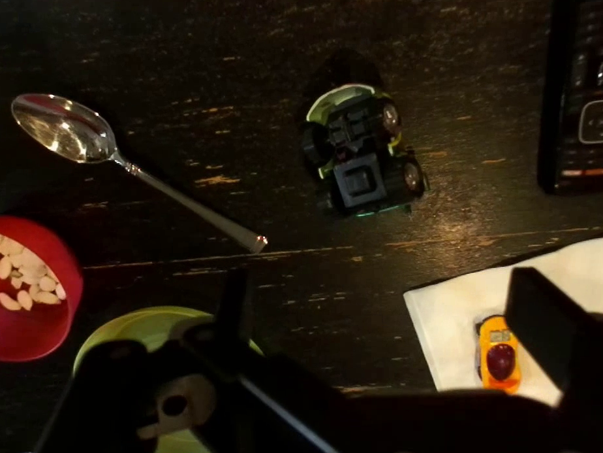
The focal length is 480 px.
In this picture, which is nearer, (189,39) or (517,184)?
(189,39)

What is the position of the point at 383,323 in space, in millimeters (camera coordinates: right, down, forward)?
(67, 79, 394)

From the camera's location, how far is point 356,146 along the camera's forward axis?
0.985 feet

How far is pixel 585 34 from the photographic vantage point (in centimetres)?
27.6

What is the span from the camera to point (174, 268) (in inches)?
15.12

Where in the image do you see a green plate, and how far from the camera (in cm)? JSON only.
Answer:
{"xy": [150, 319], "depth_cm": 39.8}

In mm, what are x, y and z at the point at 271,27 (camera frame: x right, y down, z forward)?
(-19, -126, 305)

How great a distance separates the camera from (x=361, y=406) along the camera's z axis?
84 mm

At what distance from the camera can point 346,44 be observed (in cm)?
30.6

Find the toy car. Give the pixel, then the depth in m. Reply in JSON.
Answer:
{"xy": [500, 352], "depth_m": 0.378}

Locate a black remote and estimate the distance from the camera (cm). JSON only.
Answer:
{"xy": [601, 90], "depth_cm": 28.8}

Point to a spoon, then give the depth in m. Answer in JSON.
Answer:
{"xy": [66, 128], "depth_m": 0.322}

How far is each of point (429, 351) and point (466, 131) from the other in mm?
184

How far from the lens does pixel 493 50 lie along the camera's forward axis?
30.2 cm

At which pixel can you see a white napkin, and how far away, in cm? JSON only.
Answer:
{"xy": [444, 319], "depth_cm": 38.5}

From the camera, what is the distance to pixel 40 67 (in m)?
0.324

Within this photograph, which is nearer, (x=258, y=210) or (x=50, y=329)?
(x=258, y=210)

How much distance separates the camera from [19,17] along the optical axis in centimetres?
31.2

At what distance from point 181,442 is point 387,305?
236mm

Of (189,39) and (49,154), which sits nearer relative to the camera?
(189,39)

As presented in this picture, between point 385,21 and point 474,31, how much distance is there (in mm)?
55

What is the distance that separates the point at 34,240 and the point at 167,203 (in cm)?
10.0
